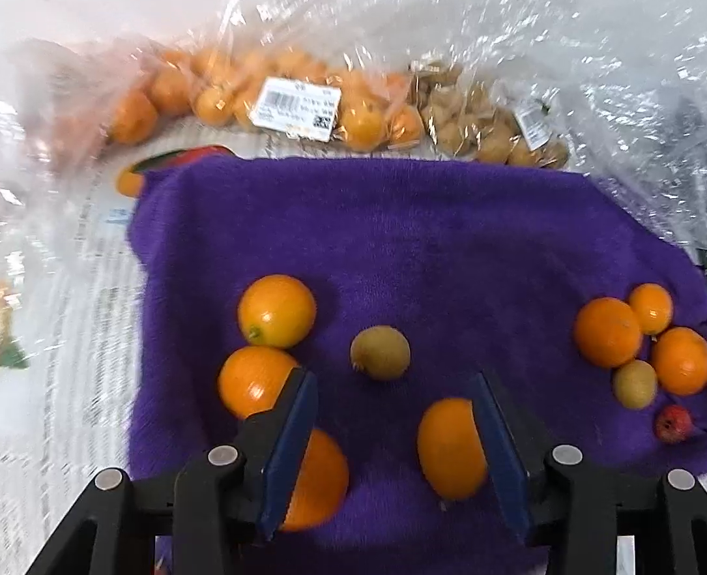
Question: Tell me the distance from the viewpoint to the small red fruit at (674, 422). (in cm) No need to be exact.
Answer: ~16 centimeters

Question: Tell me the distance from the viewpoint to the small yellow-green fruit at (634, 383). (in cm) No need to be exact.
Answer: ~17 centimeters

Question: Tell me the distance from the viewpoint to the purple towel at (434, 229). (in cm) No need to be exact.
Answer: ~23 centimeters

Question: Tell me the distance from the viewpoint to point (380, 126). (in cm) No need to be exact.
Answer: ~25 centimeters

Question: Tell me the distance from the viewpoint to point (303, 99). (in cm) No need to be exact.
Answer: ~25 centimeters

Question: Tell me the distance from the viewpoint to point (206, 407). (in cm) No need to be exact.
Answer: ~15 centimeters

